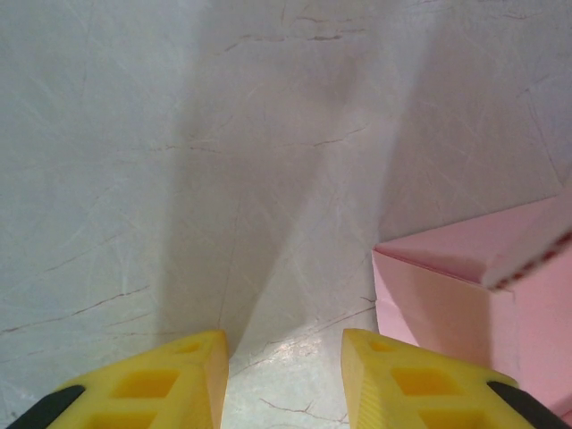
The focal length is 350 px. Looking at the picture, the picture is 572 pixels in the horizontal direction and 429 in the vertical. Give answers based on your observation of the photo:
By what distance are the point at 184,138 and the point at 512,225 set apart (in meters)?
0.114

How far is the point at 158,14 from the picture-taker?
77 mm

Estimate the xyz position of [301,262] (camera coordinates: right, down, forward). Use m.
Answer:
(0.006, 0.013, 0.099)

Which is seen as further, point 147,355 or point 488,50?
point 488,50

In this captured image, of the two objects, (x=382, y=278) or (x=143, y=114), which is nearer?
(x=143, y=114)

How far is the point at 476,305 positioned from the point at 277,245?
1.95 inches

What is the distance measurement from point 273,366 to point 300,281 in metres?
0.026

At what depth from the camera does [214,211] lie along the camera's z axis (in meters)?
0.088

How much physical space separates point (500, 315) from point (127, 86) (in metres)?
0.095

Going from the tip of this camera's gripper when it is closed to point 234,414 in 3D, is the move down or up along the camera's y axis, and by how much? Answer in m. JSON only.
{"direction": "down", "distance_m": 0.021}

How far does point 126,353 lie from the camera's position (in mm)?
85

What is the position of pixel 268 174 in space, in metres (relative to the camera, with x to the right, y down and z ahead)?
(-0.003, -0.011, 0.092)

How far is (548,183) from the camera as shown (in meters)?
0.134

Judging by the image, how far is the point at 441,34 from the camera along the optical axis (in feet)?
0.348

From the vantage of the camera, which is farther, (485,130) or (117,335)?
(485,130)

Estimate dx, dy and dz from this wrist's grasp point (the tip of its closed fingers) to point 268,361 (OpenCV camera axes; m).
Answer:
(-0.004, 0.006, 0.007)

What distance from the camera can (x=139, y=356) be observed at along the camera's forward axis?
0.074 metres

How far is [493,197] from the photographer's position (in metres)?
0.124

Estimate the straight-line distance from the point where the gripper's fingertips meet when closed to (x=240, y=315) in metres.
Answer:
0.014

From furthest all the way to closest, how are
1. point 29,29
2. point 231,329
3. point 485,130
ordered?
point 485,130 > point 231,329 > point 29,29

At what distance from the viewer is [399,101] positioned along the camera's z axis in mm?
104

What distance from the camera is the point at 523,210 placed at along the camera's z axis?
0.419ft

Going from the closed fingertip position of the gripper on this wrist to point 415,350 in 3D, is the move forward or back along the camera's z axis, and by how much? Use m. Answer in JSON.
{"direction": "back", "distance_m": 0.018}

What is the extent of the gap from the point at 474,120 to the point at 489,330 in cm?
7.2

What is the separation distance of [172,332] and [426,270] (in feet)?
0.219

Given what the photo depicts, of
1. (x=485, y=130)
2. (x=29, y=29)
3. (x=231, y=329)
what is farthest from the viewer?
(x=485, y=130)

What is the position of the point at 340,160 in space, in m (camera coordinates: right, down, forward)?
(0.017, -0.016, 0.099)
